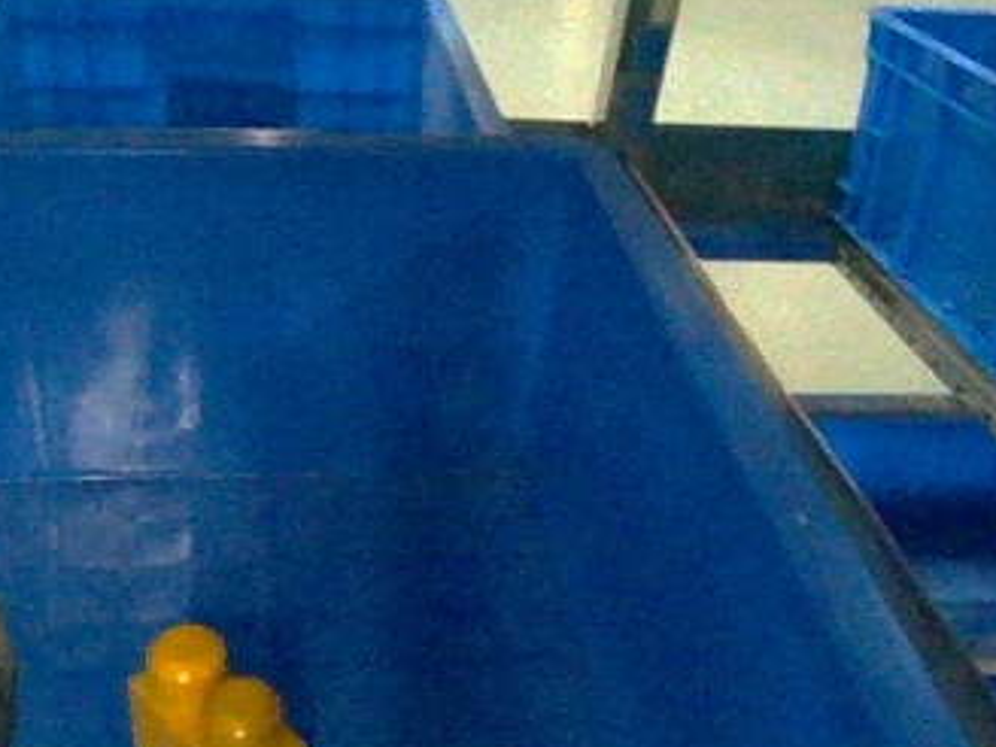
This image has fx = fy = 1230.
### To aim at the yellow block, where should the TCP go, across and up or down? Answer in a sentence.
The gripper is lined up with the yellow block once it moves 66 millimetres to the left and 226 millimetres down.

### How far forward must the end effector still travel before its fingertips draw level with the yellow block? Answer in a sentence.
The gripper's remaining advance to be level with the yellow block is 215 millimetres.

